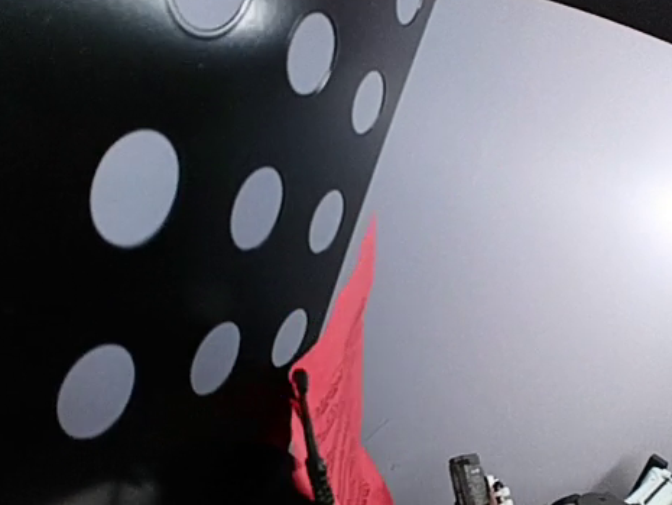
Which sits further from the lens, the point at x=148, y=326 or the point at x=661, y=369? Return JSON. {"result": "point at x=661, y=369"}
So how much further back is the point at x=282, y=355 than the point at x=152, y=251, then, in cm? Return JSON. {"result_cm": 6.8}
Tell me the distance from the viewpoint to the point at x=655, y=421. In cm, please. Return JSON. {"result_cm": 57.1}
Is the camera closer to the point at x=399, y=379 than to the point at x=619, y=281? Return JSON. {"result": false}
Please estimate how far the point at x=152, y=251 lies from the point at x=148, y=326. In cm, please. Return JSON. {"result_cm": 1.7}
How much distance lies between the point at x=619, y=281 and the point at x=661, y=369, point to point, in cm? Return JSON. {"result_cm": 14.6}
